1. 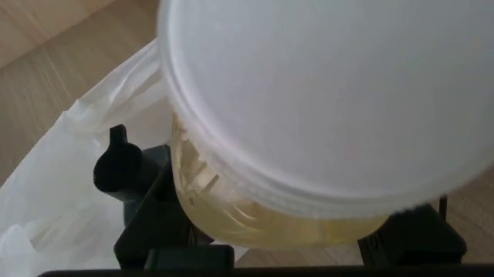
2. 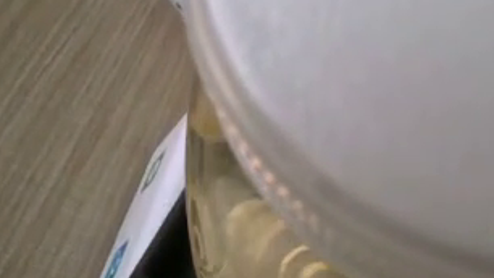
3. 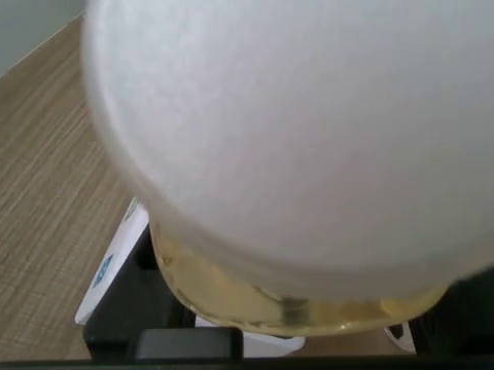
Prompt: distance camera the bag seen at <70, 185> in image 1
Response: 19.0 centimeters.

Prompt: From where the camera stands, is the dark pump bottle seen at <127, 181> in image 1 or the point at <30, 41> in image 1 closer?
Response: The dark pump bottle seen at <127, 181> in image 1.

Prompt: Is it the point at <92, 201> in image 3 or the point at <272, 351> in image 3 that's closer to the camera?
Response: The point at <272, 351> in image 3.

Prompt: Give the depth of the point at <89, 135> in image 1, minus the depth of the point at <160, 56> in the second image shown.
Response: -9.4 centimeters.

